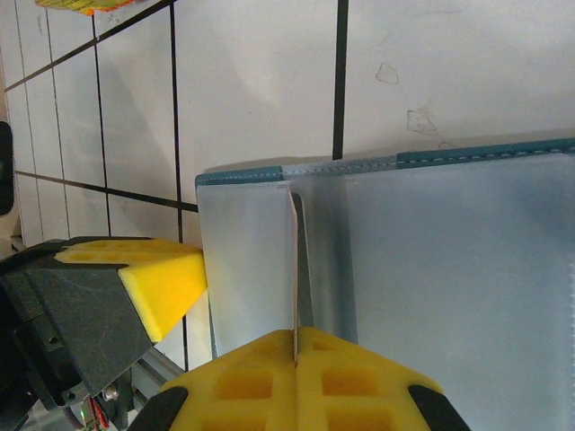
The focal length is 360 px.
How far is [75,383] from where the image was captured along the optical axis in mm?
153

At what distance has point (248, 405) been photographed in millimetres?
59

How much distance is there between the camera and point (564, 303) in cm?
7.6

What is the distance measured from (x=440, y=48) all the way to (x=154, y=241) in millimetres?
150

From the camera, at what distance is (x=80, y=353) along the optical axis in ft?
0.46

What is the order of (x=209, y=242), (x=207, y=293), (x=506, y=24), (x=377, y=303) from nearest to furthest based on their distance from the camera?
(x=506, y=24)
(x=377, y=303)
(x=209, y=242)
(x=207, y=293)

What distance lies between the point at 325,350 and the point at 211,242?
0.295 ft

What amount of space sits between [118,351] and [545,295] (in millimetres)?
146

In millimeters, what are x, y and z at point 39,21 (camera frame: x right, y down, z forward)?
(-219, -175, 311)

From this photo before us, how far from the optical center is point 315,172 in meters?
0.12

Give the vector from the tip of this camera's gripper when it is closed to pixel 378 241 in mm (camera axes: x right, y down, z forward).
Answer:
(25, -28, 11)

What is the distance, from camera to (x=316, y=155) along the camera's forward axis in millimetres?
121

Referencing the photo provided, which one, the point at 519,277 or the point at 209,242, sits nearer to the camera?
the point at 519,277

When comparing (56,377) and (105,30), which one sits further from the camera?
(105,30)

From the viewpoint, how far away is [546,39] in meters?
0.07

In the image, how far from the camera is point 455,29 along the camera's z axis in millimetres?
87

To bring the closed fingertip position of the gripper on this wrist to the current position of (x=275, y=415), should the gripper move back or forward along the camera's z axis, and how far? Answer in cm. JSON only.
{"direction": "back", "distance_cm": 3.7}

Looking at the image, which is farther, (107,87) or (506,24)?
(107,87)

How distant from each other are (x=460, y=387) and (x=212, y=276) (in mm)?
105

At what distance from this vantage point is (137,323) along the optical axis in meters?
0.14

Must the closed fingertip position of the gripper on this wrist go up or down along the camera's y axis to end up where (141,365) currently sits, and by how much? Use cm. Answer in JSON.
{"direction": "down", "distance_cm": 7.0}

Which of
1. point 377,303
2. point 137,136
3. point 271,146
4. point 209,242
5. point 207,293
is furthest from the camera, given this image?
point 137,136

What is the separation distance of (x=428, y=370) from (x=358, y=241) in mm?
41

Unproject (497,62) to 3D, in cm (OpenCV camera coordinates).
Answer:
(4.9, -3.7, 8.2)

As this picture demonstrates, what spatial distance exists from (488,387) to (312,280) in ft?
0.19

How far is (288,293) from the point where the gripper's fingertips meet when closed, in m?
0.04

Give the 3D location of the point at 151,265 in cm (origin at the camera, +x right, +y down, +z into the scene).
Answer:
(-5.5, 1.9, 14.4)
